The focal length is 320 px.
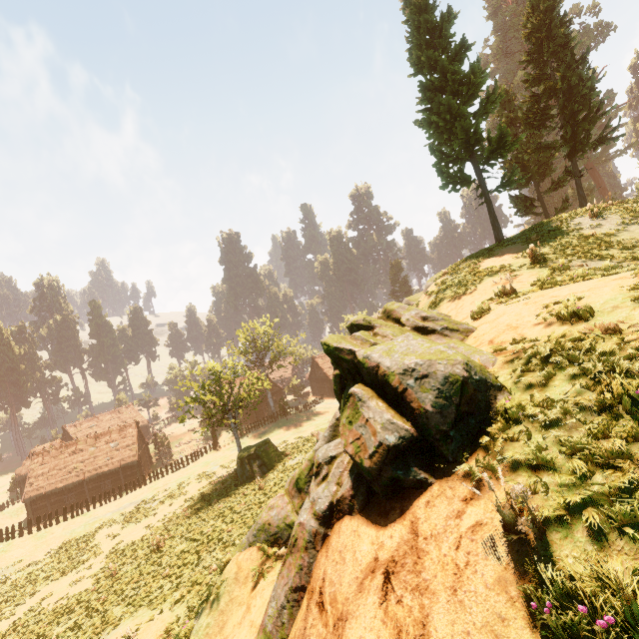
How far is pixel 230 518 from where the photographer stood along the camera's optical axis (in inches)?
708

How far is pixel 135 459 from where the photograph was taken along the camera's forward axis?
140ft

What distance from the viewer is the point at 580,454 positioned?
11.6ft

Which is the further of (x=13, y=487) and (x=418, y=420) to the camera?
(x=13, y=487)

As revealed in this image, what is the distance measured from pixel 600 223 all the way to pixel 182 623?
23.8 m

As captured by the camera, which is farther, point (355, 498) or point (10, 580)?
point (10, 580)

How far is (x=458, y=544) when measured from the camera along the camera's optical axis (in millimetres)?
3764

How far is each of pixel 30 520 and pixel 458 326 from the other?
40805 mm

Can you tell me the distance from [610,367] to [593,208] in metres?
18.7

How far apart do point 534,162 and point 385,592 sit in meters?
38.6

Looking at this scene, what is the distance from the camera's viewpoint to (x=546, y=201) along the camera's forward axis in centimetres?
5747

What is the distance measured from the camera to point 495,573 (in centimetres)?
333

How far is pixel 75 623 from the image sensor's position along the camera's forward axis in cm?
1466

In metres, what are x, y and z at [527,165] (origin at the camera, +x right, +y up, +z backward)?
(18.71, 13.87, -28.72)

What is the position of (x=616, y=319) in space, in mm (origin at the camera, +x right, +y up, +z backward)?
(4667, -8, -5020)

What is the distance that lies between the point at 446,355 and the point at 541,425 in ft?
4.86

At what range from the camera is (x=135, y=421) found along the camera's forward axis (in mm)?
46688

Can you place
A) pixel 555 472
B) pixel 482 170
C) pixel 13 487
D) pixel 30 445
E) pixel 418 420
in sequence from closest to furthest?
pixel 555 472 → pixel 418 420 → pixel 482 170 → pixel 13 487 → pixel 30 445

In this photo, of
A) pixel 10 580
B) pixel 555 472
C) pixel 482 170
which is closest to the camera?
pixel 555 472

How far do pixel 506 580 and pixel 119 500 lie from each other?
4173 cm

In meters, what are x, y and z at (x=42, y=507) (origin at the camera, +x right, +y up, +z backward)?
(-33.82, -22.97, -39.00)

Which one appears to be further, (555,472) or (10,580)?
(10,580)

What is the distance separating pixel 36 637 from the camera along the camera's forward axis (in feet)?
49.5
